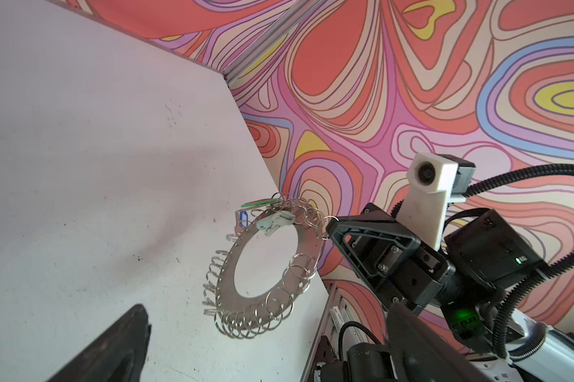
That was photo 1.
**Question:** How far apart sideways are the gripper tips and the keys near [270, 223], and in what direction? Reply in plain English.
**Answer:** It's 0.6 centimetres to the right.

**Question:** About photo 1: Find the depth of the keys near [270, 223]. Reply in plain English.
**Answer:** 26.8 centimetres, roughly.

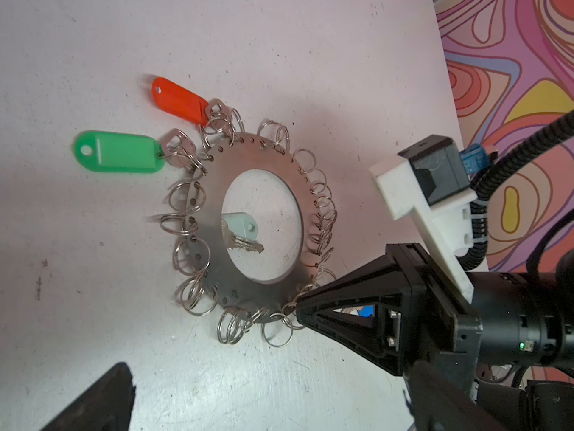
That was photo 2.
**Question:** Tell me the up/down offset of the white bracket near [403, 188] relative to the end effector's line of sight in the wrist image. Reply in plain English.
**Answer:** Estimate: 3.6 centimetres up.

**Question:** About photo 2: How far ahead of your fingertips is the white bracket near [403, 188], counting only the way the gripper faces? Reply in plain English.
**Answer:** Around 7.2 centimetres to go.

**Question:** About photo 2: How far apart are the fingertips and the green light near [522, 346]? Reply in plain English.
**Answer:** That's about 17.2 centimetres.

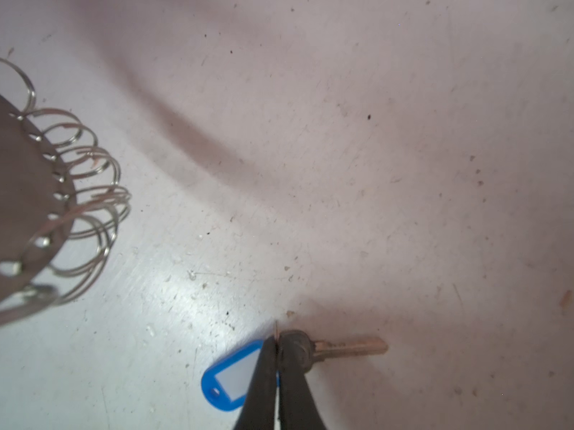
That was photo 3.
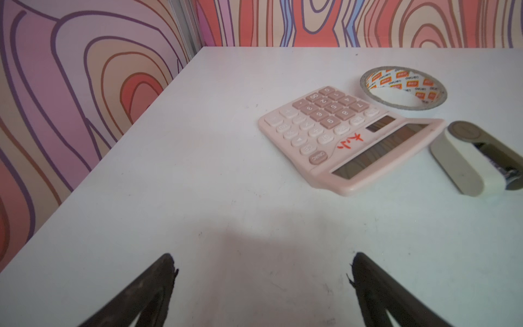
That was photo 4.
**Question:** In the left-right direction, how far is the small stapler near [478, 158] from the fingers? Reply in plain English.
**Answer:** Probably 18.4 centimetres to the right.

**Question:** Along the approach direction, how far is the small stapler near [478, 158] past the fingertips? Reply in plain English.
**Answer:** 7.6 centimetres.

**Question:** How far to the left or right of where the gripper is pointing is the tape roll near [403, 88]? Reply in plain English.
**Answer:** It's 19.6 centimetres to the right.

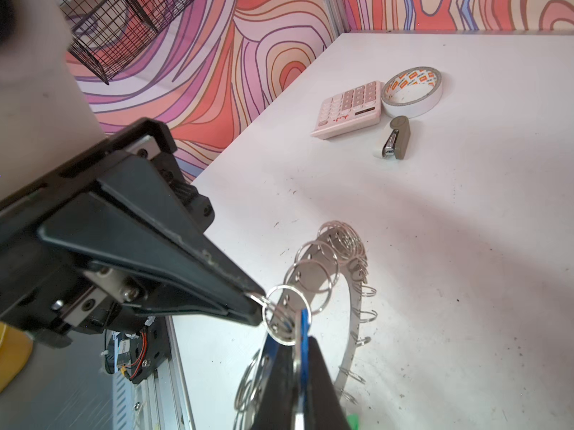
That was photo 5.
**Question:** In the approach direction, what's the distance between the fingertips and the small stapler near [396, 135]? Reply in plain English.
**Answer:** Estimated 30.5 centimetres.

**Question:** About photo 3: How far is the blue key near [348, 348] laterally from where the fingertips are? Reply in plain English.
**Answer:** Maybe 3.6 centimetres to the right.

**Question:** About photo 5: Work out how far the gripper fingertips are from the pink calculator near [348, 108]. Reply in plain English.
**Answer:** Around 43.2 centimetres, I'd say.

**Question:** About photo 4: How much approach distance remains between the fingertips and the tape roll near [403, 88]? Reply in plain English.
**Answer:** 20.3 centimetres forward.

